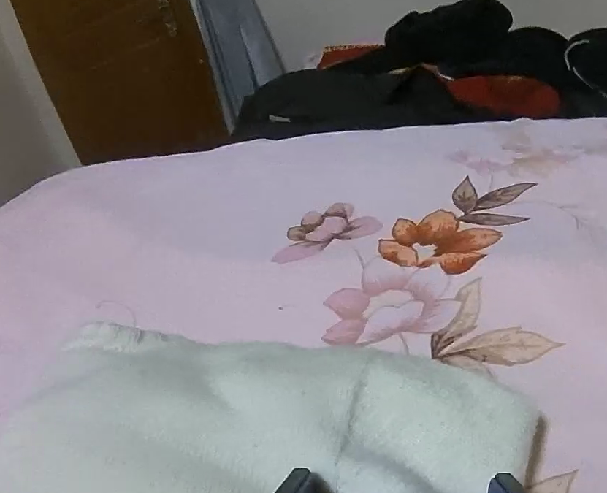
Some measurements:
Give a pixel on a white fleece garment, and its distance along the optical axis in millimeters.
260,426, 144 millimetres

